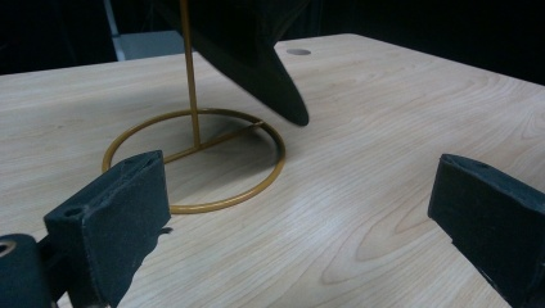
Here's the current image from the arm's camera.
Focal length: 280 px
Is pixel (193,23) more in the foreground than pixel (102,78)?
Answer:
yes
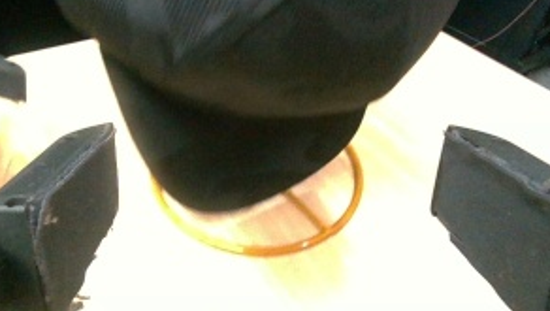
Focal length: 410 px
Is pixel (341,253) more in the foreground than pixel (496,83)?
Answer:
yes
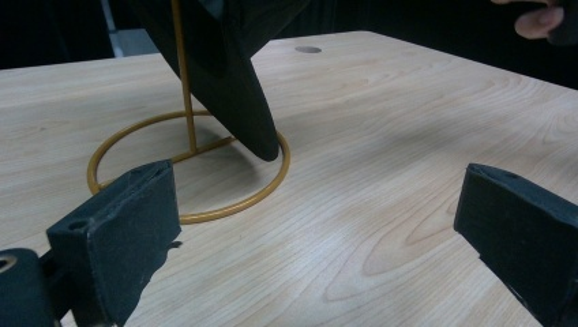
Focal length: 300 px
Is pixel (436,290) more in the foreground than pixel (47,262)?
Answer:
no
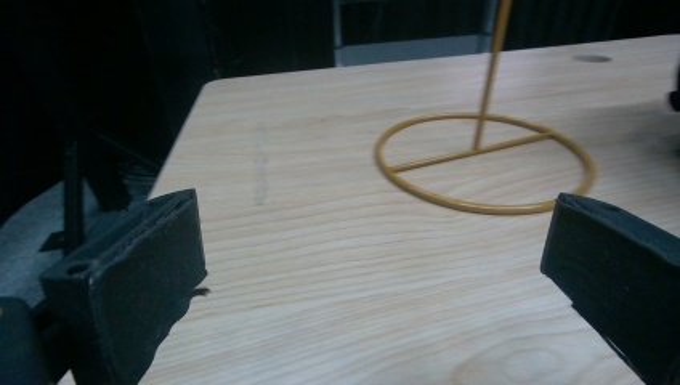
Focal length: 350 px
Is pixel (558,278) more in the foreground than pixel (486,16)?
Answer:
yes
